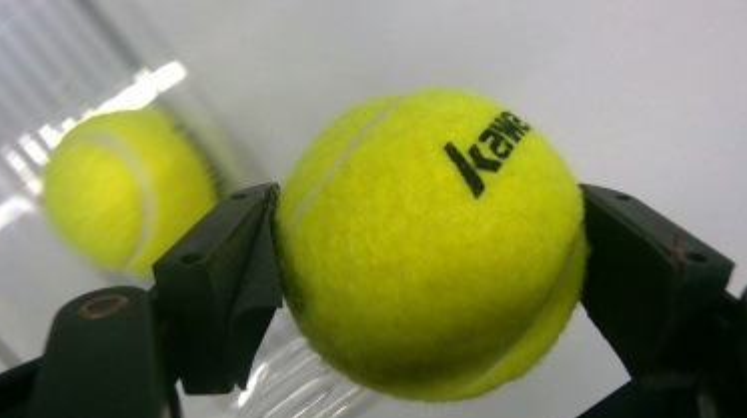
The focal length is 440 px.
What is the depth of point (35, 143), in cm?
20.2
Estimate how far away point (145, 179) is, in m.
0.15
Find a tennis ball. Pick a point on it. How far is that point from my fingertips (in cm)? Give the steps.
Where the fingertips would meet: pixel (425, 221), depth ≈ 10.8 cm
Tennis ball: pixel (431, 241), depth ≈ 7.2 cm
Forward = object depth - fingertip depth = 7.2 - 10.8 = -3.6 cm
Right of the fingertips ≈ -0.1 cm
Down from the fingertips ≈ 0.5 cm
Distance = √(forward² + right² + down²) = √((-3.6)² + (-0.1)² + 0.5²) = 3.6 cm
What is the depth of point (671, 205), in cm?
23.9
